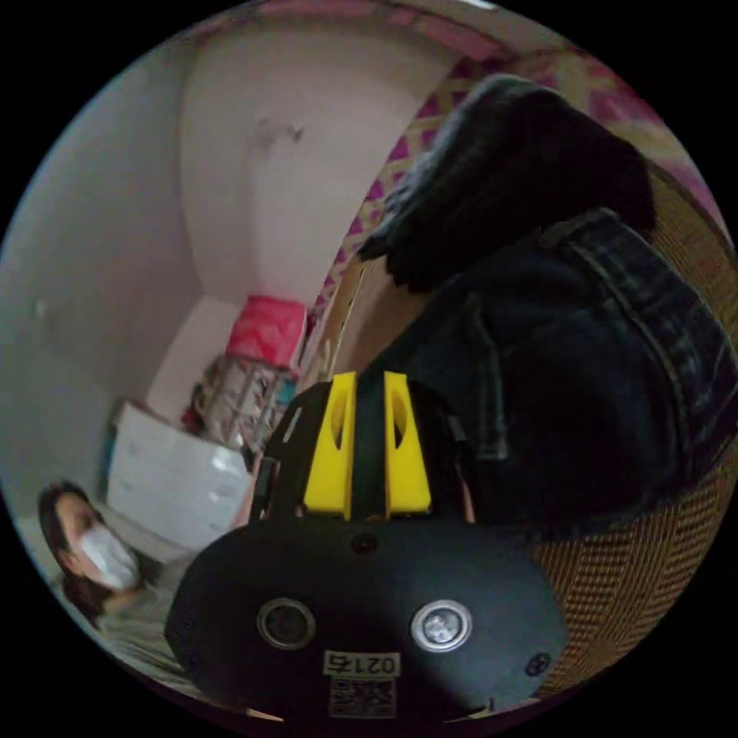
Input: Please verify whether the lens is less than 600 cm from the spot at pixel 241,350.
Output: yes
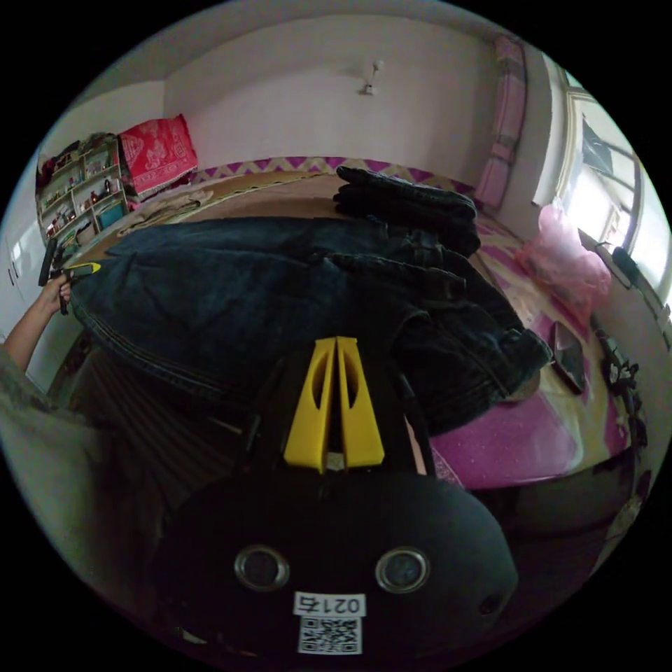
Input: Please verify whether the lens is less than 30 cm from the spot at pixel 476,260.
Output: no
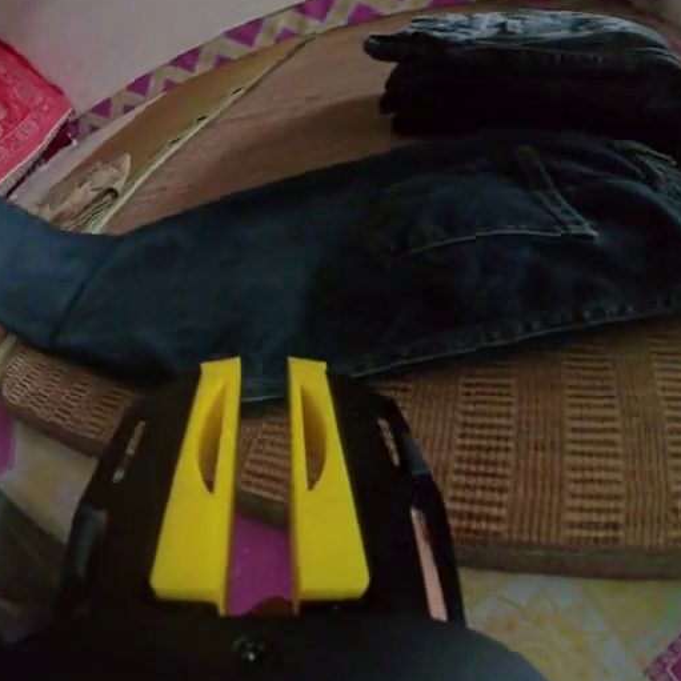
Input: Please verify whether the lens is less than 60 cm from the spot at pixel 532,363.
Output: yes
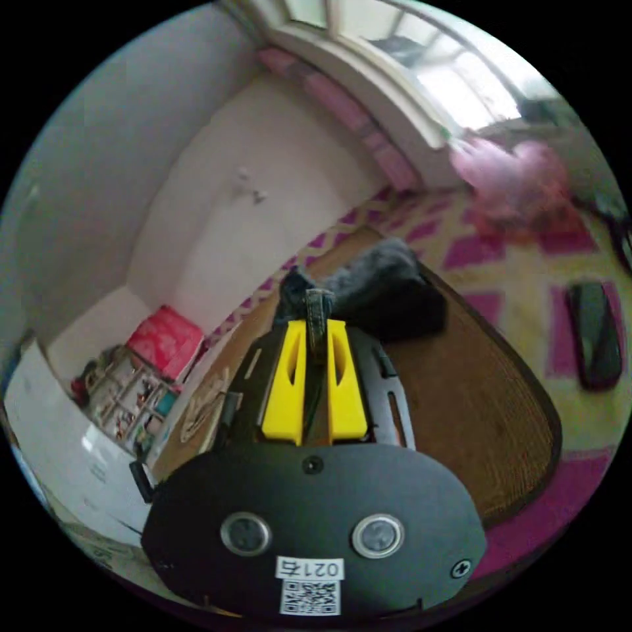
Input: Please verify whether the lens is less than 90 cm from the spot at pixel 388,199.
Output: no
